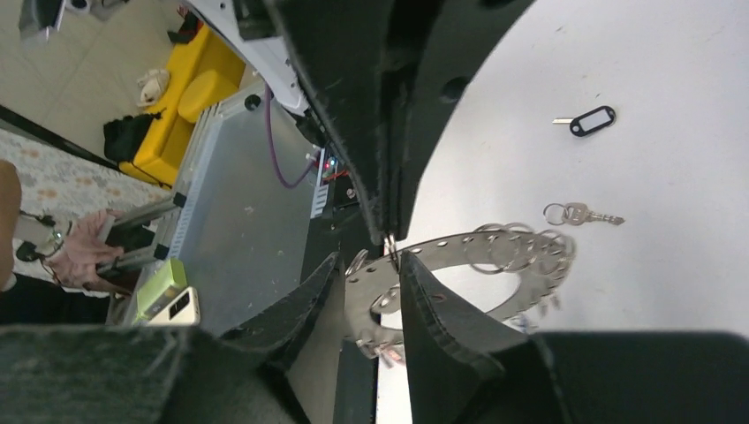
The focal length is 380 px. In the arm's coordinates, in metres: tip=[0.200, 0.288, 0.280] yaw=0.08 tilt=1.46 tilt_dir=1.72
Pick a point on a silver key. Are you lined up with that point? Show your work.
Silver key: pixel (578, 215)
Spot straight below the gripper: (387, 272)
Offset right in the image ~ 0.081 m
Offset up in the image ~ 0.137 m
Image right, in the arm's axes = (cos(yaw), sin(yaw)) = (cos(0.08), sin(0.08)) = (0.997, 0.080)
Image up, in the arm's axes = (-sin(yaw), cos(yaw)) = (-0.080, 0.997)
Move = offset right * image right + offset up * image up = 0.081 * (0.997, 0.080) + 0.137 * (-0.080, 0.997) = (0.070, 0.143) m
New position = tip + move = (0.200, 0.288) + (0.070, 0.143) = (0.270, 0.431) m
Length of the move = sqrt(0.070**2 + 0.143**2) = 0.159 m
Lined up (within 0.02 m)? 0.159 >= 0.02, so no
